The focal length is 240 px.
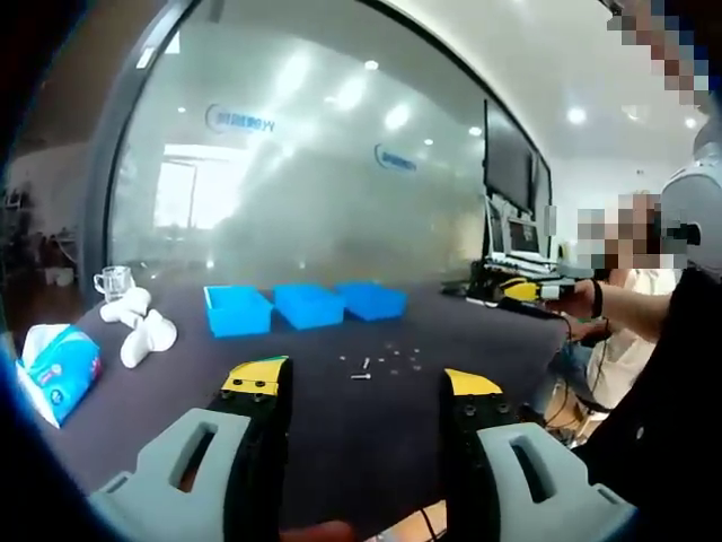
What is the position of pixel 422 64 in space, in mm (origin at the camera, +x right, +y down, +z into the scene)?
(315, -1131, 978)

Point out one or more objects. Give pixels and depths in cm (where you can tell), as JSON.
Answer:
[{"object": "clear glass cup", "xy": [113, 280]}, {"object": "blue tissue pack", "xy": [56, 369]}, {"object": "dark desk", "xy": [339, 435], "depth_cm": 18.9}]

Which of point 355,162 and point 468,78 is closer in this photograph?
point 355,162

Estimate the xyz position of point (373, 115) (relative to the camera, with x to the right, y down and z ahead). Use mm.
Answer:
(29, -619, 860)

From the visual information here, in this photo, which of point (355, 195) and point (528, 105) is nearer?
point (355, 195)

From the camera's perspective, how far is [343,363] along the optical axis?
0.340 m

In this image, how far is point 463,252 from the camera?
1.365 m

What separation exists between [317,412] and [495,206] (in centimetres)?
109.5

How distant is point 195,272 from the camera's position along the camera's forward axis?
1.906ft

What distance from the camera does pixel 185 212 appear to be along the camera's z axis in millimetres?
536

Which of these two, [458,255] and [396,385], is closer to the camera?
[396,385]

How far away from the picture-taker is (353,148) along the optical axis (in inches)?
32.87

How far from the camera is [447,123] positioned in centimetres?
114.7

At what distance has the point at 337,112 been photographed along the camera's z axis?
2.515 feet

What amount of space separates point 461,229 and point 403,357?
1.138 metres

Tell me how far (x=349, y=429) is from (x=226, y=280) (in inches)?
24.33

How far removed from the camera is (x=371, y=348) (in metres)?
0.403

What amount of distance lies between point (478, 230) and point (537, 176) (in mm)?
550
